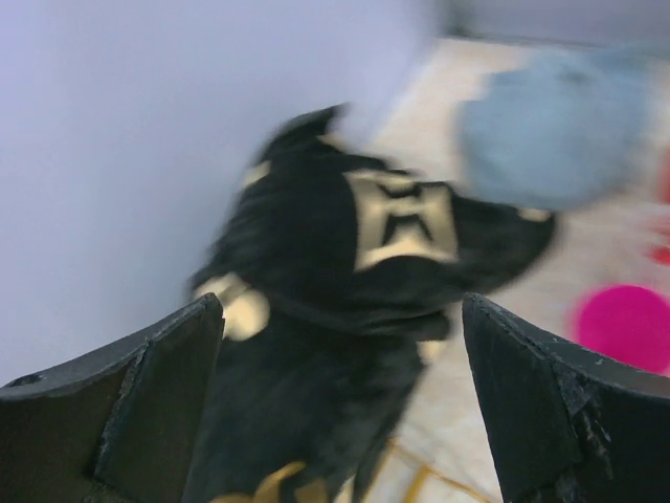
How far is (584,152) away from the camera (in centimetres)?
52.3

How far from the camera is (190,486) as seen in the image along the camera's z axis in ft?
1.328

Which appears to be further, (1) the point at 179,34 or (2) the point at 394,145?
(2) the point at 394,145

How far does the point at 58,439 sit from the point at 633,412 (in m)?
0.090

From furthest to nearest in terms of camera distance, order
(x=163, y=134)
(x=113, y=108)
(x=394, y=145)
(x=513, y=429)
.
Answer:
(x=394, y=145) → (x=163, y=134) → (x=113, y=108) → (x=513, y=429)

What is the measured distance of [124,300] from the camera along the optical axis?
540 millimetres

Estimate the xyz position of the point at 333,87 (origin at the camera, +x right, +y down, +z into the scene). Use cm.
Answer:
(-1.1, -25.9, 64.3)

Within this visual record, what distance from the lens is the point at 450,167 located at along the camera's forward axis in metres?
0.653

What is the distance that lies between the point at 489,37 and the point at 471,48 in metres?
0.057

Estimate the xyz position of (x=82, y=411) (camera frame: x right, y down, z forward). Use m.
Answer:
(-0.045, 0.028, 0.070)

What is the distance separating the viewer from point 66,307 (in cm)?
48.9

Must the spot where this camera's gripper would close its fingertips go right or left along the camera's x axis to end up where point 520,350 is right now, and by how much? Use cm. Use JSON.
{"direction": "right", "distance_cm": 4.3}

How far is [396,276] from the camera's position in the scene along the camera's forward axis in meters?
0.442

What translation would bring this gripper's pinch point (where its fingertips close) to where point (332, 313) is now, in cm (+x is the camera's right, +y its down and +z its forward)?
(-0.9, 4.5, 27.5)

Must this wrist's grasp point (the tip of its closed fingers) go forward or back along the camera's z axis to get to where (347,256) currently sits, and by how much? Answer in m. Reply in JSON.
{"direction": "forward", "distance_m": 0.292}

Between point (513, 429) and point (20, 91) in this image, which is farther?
point (20, 91)

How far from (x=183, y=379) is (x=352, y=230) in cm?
34.5

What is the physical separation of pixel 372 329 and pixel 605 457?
36.6 cm

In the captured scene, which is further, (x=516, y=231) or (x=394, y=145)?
(x=394, y=145)

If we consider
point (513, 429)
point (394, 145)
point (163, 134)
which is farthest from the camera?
point (394, 145)

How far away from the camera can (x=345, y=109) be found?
67.9 cm

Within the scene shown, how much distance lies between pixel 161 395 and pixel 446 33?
0.859 metres

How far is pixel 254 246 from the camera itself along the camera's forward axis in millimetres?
473

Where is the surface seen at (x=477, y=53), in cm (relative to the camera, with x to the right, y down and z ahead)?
(24.5, -35.2, 72.2)

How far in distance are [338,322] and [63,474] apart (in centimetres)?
36.1

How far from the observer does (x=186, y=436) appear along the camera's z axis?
0.381 ft

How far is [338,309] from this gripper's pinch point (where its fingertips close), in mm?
280
